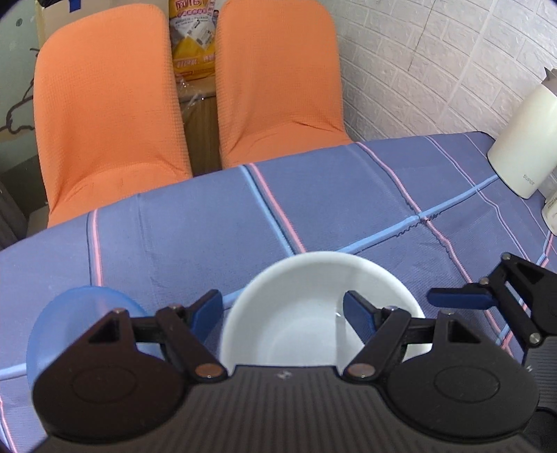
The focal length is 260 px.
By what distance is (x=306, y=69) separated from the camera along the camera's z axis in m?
0.600

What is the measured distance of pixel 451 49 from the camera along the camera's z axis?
42.9cm

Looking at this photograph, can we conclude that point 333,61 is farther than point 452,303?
Yes

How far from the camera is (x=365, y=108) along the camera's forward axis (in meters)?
0.788

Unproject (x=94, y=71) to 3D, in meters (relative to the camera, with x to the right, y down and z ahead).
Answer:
(-0.396, -0.327, 0.343)

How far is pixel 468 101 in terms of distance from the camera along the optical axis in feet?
1.518

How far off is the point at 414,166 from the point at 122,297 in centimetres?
32.9

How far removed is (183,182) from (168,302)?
111 mm

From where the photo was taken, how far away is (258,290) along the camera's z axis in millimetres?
133

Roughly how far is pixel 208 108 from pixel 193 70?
0.170 metres

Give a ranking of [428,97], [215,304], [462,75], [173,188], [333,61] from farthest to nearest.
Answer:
1. [333,61]
2. [428,97]
3. [462,75]
4. [173,188]
5. [215,304]

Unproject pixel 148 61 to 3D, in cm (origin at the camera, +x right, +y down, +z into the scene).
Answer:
(-28.1, -34.4, 38.7)

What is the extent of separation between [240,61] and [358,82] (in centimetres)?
45.1

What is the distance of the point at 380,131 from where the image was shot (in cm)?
77.1

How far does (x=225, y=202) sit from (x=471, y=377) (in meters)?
0.204

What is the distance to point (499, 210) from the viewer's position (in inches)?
11.39

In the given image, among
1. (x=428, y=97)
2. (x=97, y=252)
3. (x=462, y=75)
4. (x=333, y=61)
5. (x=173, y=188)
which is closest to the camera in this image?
(x=97, y=252)

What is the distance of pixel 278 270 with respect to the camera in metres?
0.138

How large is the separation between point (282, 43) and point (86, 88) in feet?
1.557

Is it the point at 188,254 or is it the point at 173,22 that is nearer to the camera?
the point at 188,254

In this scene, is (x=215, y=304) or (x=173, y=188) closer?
(x=215, y=304)

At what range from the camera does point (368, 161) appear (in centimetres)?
27.8

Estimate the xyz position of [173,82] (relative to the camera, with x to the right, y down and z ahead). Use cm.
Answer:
(-24.0, -31.4, 44.3)
